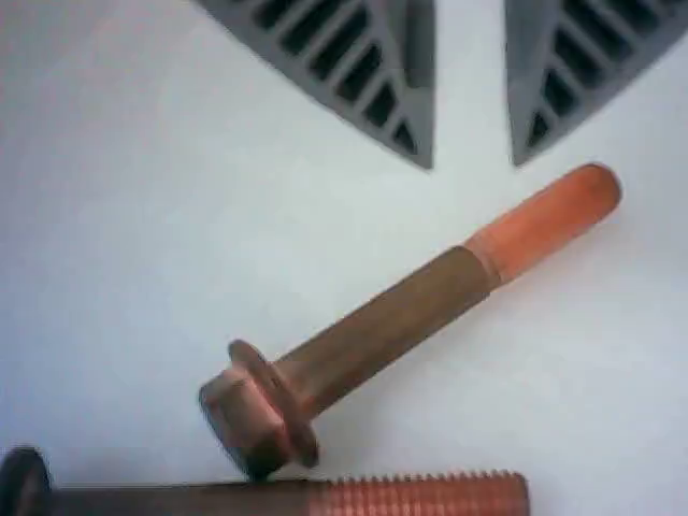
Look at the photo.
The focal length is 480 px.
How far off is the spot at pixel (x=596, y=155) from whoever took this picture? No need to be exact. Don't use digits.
Eighteen centimetres.

